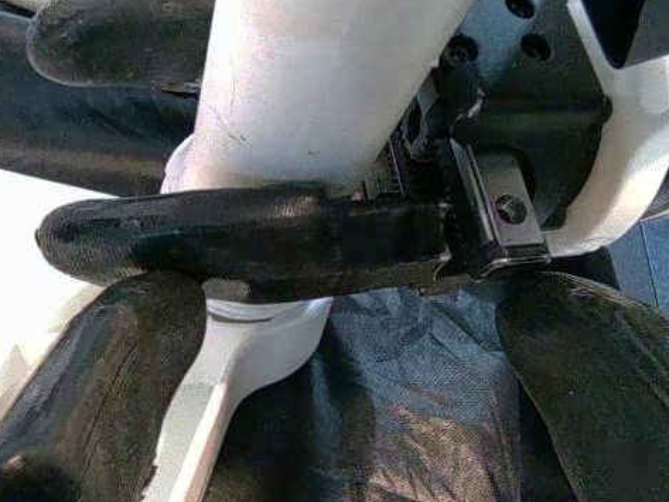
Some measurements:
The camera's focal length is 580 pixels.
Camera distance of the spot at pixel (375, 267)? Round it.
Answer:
0.10 meters, roughly.
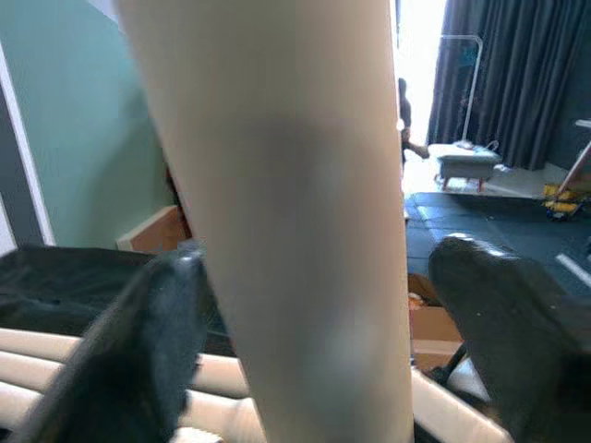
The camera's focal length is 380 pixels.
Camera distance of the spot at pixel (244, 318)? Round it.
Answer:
0.07 meters, roughly.
